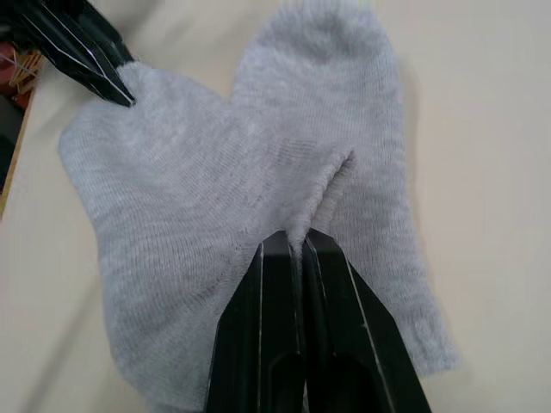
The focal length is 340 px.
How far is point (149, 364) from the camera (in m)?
0.09
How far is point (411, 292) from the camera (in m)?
0.09
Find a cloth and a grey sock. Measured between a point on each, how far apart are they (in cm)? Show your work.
Cloth: pixel (184, 176), depth ≈ 13.0 cm
Grey sock: pixel (318, 70), depth ≈ 14.4 cm
Offset across the image ≈ 7.0 cm
Depth offset = 14.4 - 13.0 = 1.4 cm
Straight-line distance = √(offset across the image² + depth offset²) = √(7.0² + 1.4²) = 7.1 cm
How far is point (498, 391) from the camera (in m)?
0.08
